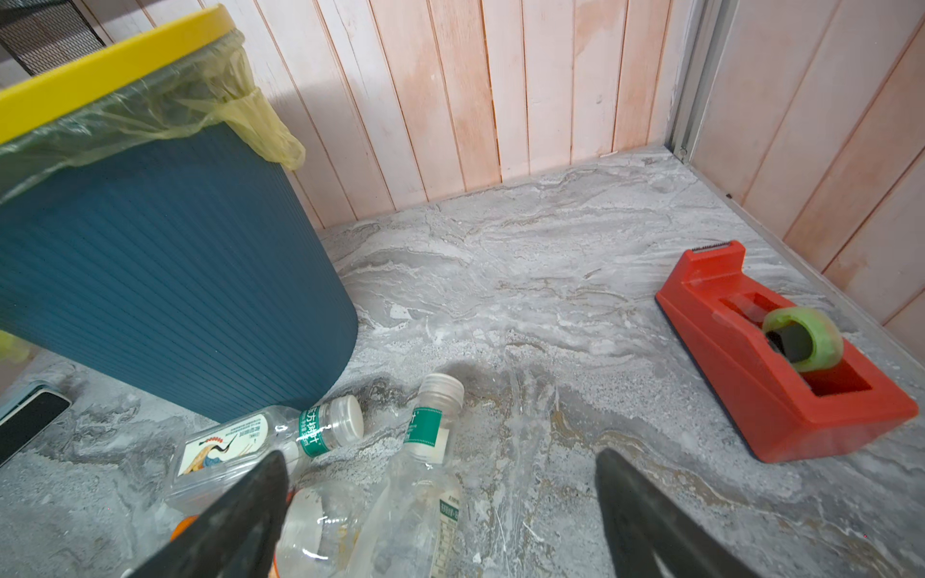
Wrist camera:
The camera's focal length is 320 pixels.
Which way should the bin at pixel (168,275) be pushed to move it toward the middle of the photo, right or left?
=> right
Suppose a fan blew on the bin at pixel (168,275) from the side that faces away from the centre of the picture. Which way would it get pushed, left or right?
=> right
